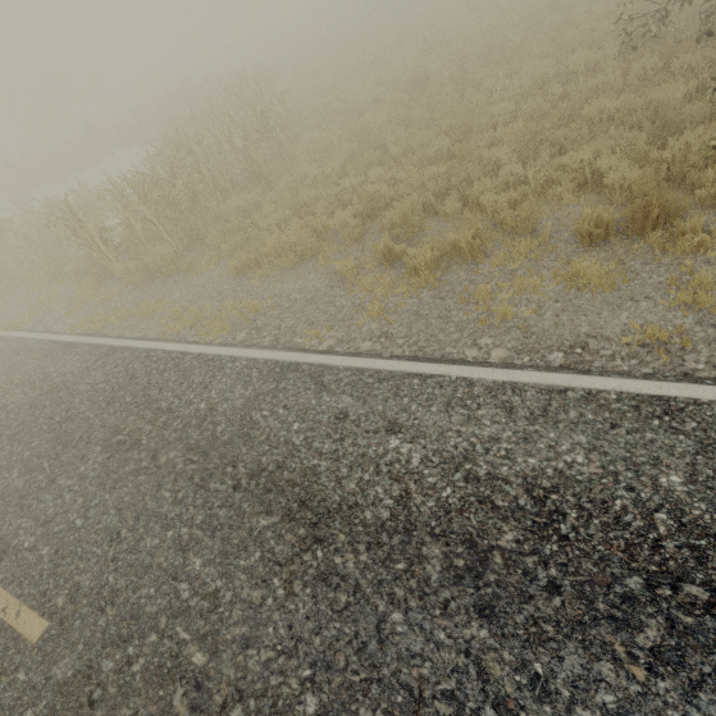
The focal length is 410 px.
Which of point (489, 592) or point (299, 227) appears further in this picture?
point (299, 227)

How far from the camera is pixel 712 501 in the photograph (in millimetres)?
2759

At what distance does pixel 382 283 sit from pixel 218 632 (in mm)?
4718

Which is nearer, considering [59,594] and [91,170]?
[59,594]

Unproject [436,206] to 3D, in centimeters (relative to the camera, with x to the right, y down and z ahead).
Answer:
(149, -286, 768)

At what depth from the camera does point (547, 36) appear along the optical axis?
11.8 metres

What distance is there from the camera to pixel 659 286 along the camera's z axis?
4.47 metres

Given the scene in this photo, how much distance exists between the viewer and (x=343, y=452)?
4.16 meters

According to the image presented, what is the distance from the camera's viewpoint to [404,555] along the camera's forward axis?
323cm

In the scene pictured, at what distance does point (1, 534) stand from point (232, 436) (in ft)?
9.76

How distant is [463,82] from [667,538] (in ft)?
39.4

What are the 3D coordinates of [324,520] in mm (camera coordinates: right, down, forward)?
(-291, 1456, 3690)

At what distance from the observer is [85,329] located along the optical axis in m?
8.70

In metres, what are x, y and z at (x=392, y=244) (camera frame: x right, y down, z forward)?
(0.56, -1.81, 6.48)

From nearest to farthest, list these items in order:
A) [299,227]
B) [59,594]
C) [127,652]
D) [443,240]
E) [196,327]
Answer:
[127,652], [59,594], [443,240], [196,327], [299,227]

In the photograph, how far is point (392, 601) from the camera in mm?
3030

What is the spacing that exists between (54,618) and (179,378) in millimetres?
3063

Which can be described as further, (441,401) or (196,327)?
(196,327)

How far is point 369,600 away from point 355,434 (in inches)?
61.8

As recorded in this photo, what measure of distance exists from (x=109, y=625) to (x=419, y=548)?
285 centimetres

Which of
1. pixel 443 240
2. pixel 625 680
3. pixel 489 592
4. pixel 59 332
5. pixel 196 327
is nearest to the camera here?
pixel 625 680

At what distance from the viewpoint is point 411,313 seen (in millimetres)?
5651

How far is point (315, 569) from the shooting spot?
11.2 ft
